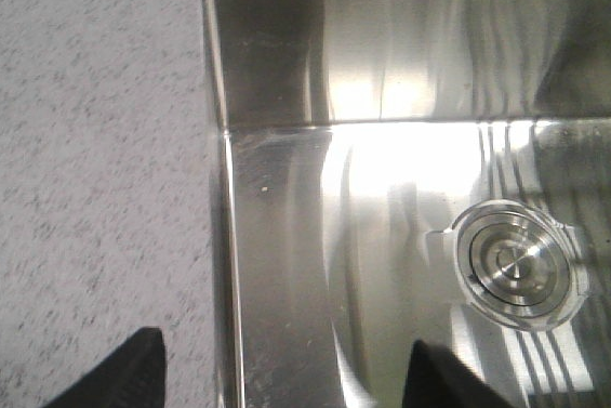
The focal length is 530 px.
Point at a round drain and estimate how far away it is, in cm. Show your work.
Position in the image: (515, 252)
Opposite edges: (503, 200), (530, 329)
Size in pixels = sqrt((530 - 503)**2 + (329 - 200)**2) = 132 px
Physical size ~ 12.8 cm
Depth = focal length * physical size / size in pixels = 530 * 12.8 / 132 = 51.4 cm
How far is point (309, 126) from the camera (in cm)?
54.7
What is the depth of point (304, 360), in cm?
45.6
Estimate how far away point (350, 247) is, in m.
0.499
